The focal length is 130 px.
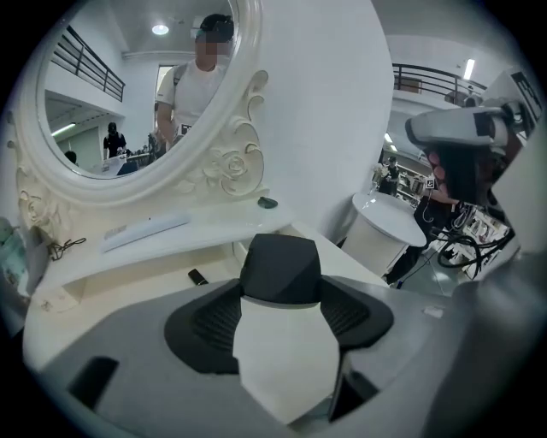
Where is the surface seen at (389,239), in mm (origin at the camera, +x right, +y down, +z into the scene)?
(603, 119, 562)

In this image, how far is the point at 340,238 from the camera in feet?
4.516

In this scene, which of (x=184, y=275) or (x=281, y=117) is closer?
(x=184, y=275)

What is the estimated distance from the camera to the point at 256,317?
0.606 feet

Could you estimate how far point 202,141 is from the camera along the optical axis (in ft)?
0.689

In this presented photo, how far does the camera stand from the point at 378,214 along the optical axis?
27.78 inches

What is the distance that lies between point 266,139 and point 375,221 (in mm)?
684

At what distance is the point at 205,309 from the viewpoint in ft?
0.157

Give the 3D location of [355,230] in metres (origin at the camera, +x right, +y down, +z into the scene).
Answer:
(0.538, 0.093, 0.802)

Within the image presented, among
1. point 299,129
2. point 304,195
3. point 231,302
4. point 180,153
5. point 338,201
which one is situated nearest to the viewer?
point 231,302

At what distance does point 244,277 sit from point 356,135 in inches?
35.15

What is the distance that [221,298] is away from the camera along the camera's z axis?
0.200 ft

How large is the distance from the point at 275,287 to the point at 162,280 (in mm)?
274

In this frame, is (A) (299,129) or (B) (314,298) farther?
(A) (299,129)

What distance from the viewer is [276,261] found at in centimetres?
9.4

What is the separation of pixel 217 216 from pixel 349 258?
36.8 centimetres

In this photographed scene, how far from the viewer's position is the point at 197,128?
194mm

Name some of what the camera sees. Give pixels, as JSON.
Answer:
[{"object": "oval mirror", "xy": [138, 86]}]
